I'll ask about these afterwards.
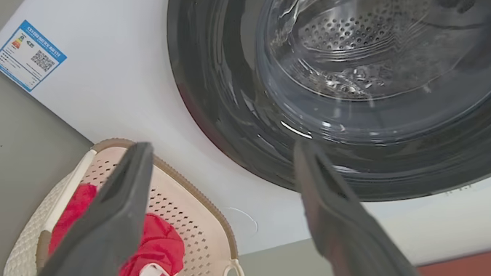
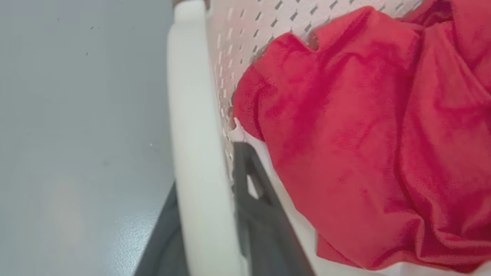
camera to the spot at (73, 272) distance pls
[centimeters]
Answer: Roughly 21.2cm
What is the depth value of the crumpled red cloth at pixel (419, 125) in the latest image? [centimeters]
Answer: Roughly 19.1cm
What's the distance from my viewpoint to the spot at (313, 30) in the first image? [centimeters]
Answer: Roughly 44.1cm
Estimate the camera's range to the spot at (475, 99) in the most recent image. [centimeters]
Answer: Roughly 18.0cm
